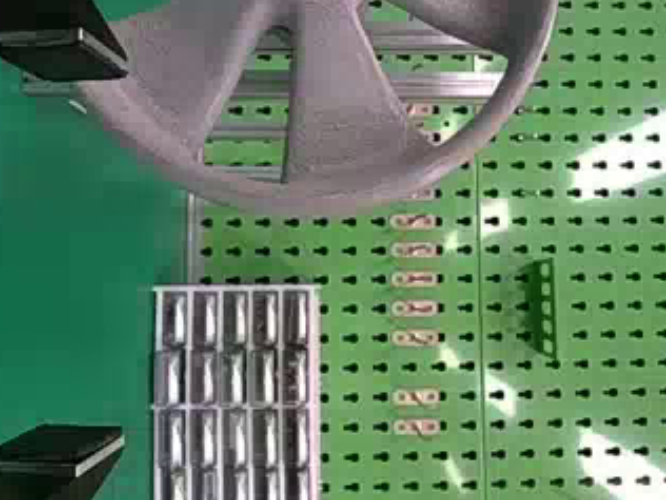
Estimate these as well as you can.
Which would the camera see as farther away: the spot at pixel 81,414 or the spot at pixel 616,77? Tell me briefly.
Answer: The more distant is the spot at pixel 616,77.
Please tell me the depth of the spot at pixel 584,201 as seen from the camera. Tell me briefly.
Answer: About 78.2 cm.
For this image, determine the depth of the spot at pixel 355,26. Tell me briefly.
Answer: It's roughly 24.6 cm from the lens.
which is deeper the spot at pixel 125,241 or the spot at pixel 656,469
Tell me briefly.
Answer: The spot at pixel 656,469 lies farther out.
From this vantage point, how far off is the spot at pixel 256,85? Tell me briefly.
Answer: Around 39.4 cm.
